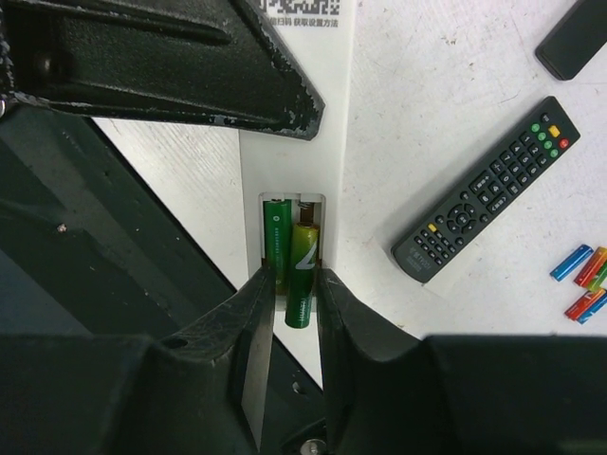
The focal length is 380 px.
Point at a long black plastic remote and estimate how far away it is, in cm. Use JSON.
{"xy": [544, 135], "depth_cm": 30.4}
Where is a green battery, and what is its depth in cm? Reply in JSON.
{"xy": [304, 242], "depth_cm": 14.0}
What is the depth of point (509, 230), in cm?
35.0
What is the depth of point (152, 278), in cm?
33.7
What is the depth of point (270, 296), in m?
0.13
